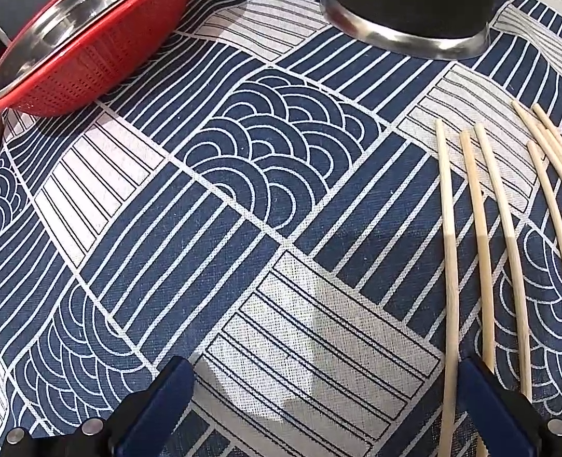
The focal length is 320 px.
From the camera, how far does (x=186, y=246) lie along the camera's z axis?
0.430 feet

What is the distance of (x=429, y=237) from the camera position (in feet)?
0.388

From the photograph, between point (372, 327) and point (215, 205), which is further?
point (215, 205)

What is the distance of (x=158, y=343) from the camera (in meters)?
0.118

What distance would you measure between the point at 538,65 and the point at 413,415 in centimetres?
23.5

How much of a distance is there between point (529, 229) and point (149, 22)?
0.222m

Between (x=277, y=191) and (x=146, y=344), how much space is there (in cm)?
8.4

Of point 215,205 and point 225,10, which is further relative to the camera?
point 225,10

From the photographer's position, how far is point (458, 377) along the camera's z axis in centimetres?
9.6

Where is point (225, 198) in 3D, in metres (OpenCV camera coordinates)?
(-0.024, -0.013, 0.136)

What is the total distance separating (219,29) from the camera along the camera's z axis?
0.181 m

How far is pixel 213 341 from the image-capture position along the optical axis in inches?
4.56

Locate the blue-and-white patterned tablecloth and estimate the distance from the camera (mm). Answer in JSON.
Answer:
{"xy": [241, 223], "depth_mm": 131}

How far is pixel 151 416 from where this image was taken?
0.075 m

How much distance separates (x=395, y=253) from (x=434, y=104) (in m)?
0.085

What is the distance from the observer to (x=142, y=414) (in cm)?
7.1

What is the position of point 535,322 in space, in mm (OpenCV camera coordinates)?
(107, 37, 99)

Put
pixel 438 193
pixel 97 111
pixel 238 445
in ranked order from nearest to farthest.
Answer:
pixel 238 445 < pixel 438 193 < pixel 97 111
